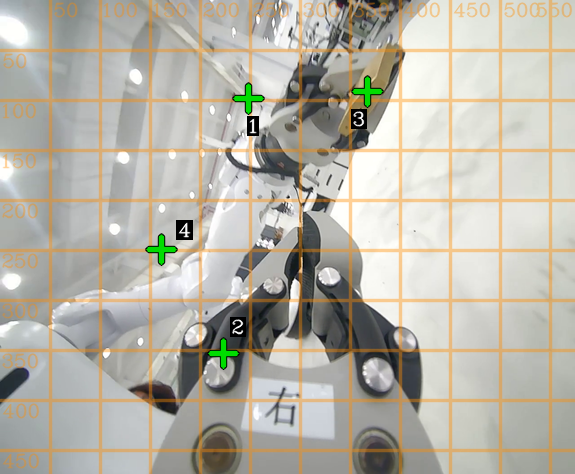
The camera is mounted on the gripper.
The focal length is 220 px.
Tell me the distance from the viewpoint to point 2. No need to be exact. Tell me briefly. 0.06 meters.
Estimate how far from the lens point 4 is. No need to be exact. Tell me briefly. It's roughly 5.45 meters from the lens.
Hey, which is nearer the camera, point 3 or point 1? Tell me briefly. Point 3 is nearer.
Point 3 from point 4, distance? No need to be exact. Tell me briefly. The distance is about 6.37 meters.
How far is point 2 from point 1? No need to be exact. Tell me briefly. ~6.74 meters
